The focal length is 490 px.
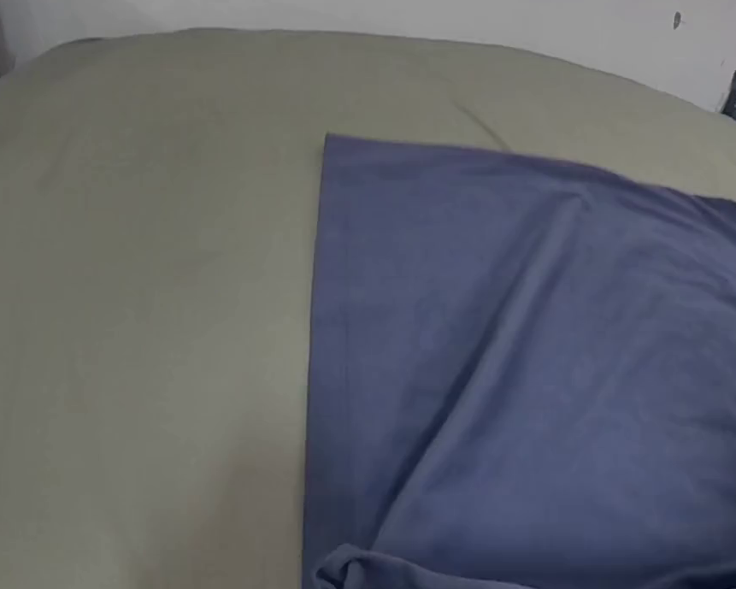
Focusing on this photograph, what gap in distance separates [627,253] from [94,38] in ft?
3.67

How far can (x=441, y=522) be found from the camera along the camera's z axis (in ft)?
0.61

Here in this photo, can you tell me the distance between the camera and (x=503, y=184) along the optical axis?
42.0 centimetres

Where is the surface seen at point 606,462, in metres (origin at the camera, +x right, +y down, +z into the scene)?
(0.122, 0.080, 0.215)

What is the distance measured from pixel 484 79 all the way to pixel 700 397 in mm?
577

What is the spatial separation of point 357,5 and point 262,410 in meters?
1.02

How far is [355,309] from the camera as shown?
283 mm

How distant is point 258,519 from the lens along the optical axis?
183mm

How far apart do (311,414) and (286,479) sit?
37mm

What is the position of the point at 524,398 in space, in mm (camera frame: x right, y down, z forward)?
(83, 53, 244)

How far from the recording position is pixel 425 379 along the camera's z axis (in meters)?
0.25

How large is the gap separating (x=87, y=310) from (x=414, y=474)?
8.46 inches

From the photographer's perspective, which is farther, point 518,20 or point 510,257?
point 518,20

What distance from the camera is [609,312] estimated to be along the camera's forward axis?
1.002 ft

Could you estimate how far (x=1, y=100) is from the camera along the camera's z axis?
23.24 inches

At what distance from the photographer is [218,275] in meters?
0.30

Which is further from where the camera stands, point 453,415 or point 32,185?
point 32,185

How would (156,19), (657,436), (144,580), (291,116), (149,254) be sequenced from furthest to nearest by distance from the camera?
(156,19) > (291,116) > (149,254) > (657,436) > (144,580)

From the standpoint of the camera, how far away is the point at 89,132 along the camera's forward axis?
46.3 cm

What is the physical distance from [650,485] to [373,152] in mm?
351

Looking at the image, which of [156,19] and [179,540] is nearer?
[179,540]

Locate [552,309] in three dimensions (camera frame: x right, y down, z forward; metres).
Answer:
(0.119, 0.006, 0.300)

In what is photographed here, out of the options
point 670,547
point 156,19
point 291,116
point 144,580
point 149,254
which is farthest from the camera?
point 156,19
